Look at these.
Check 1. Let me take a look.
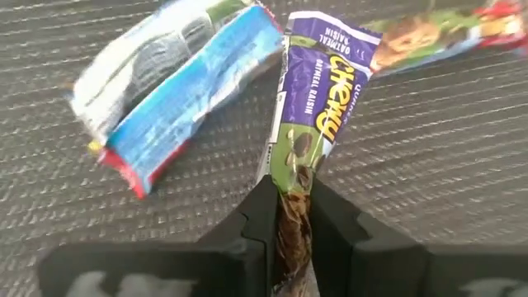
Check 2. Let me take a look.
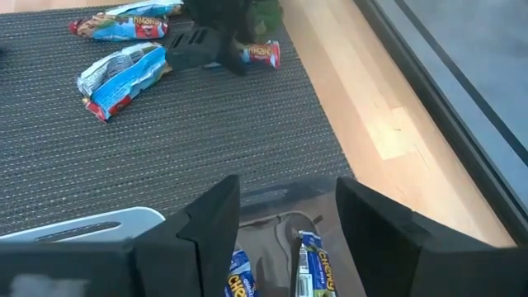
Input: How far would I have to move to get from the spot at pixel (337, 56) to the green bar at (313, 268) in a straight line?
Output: 12.1 in
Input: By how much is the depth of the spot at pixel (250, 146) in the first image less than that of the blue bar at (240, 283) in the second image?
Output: 3.0 in
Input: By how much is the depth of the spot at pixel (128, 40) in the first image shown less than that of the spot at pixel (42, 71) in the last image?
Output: 8.3 in
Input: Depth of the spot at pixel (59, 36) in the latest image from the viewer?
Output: 14.4 in
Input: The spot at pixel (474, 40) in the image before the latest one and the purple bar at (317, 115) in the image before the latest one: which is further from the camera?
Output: the spot at pixel (474, 40) in the image before the latest one
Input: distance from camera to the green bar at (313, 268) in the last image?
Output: 9.2 in
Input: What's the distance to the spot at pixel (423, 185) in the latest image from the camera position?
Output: 12.5 in
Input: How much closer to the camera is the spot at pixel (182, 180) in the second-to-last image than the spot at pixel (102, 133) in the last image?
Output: 6.2 in
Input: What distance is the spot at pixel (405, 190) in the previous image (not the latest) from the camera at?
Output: 6.2 in
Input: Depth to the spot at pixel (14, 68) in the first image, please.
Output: 5.8 in
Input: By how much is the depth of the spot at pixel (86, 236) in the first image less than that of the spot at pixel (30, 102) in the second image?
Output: 6.9 in
